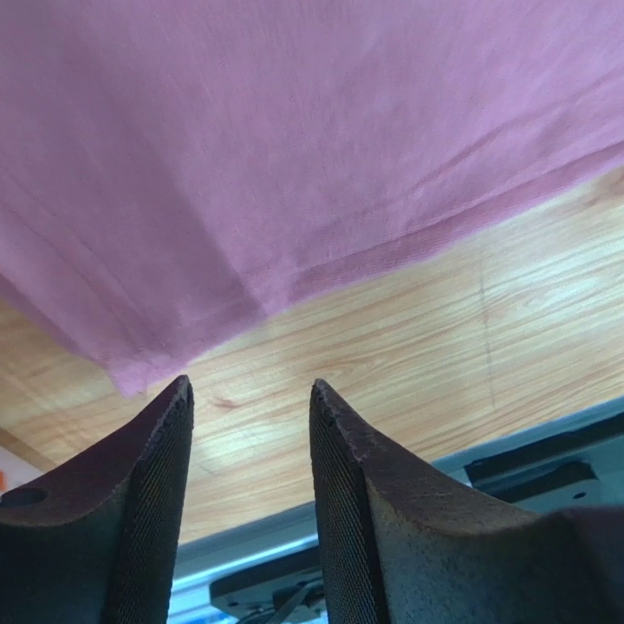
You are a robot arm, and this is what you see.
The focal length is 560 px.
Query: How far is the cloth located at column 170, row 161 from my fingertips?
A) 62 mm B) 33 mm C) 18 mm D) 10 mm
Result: A)
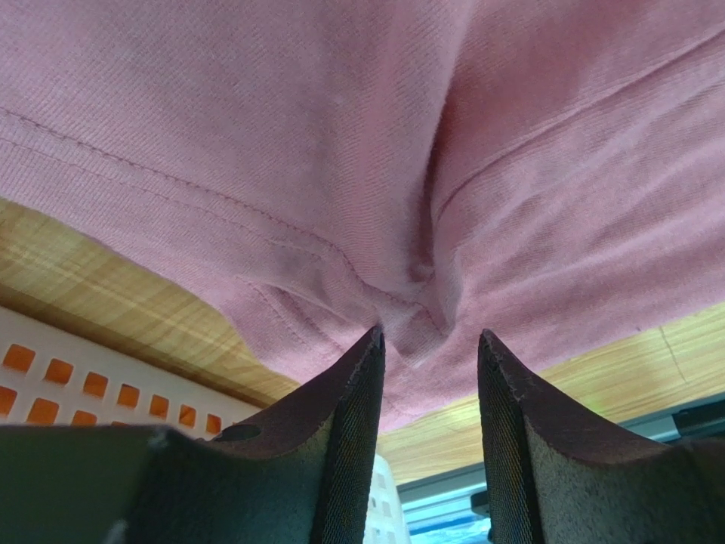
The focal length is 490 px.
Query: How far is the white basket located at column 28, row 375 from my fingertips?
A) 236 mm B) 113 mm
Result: B)
